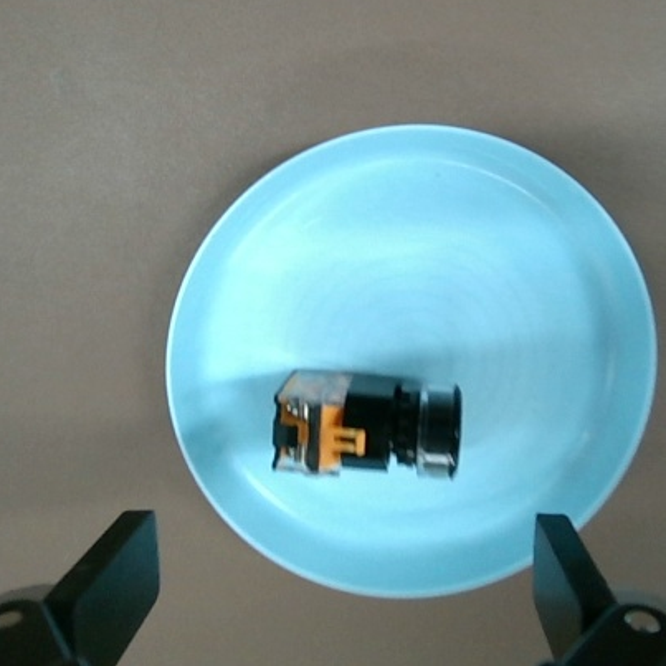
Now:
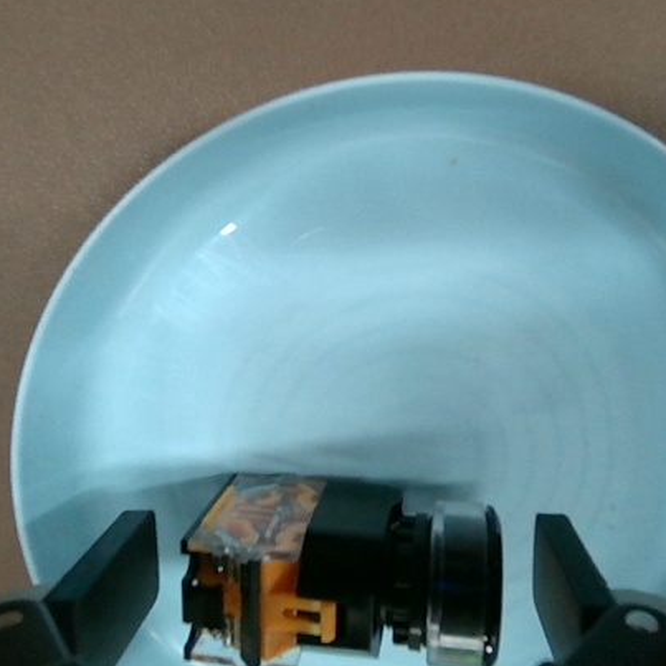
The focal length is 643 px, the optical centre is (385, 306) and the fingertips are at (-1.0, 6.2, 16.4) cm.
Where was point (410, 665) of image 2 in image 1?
[406, 476]
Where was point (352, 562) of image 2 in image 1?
[374, 409]
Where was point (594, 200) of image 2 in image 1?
[523, 201]
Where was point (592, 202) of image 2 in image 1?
[522, 202]
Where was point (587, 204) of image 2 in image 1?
[519, 203]
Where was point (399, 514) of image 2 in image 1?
[400, 390]
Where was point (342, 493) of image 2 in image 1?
[365, 378]
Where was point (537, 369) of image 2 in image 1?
[487, 306]
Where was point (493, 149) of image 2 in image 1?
[462, 168]
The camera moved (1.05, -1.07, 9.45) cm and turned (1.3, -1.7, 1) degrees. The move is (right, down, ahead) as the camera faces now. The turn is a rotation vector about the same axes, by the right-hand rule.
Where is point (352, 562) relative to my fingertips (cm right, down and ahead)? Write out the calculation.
Same point in image 1: (374, 409)
Lens distortion: small
With the camera's turn undone = (374, 409) rotated by (-1.3, 1.7, -1) degrees = (395, 424)
Disparity in y = 424 - 562 = -138 px
Pixels from centre = 424 - 306 = 118 px
Depth = (focal length · move down - pixels from centre · move ahead) / disparity = (643 · (-1.07) - 118 · 9.45) / (-138) = (-688.01 - 1115.1) / (-138) = -1803.11 / (-138) = 13.1 cm
Right of the camera = (x - centre x) · depth / focal length = (352 - 385) · 13.1 / 643 = -0.7 cm
Down from the camera = (y - centre y) · depth / focal length = (562 - 306) · 13.1 / 643 = 5.2 cm
From the fingertips = (right, down, depth) - fingertips = (-0.7, 5.2, 13.1) - (-1.0, 6.2, 16.4) = (0.3, -1.0, -3.3) cm
Would closing now pinch that exact spot? maybe
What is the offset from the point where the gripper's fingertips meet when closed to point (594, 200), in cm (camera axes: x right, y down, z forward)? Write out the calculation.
Same point in image 1: (523, 201)
Lens distortion: small
With the camera's turn undone = (523, 201) rotated by (-1.3, 1.7, -1) degrees = (541, 213)
Disparity in x = 541 - 594 = -53 px
Pixels from centre = 541 - 385 = 156 px
Depth = (focal length · move right - pixels from centre · move ahead) / disparity = (643 · 1.05 - 156 · 9.45) / (-53) = (675.15 - 1474.2) / (-53) = -799.05 / (-53) = 15.1 cm
Right of the camera = (x - centre x) · depth / focal length = (594 - 385) · 15.1 / 643 = 4.9 cm
Down from the camera = (y - centre y) · depth / focal length = (200 - 306) · 15.1 / 643 = -2.5 cm
From the fingertips = (right, down, depth) - fingertips = (4.9, -2.5, 15.1) - (-1.0, 6.2, 16.4) = (5.9, -8.7, -1.3) cm
Would closing now pinch that exact spot? no
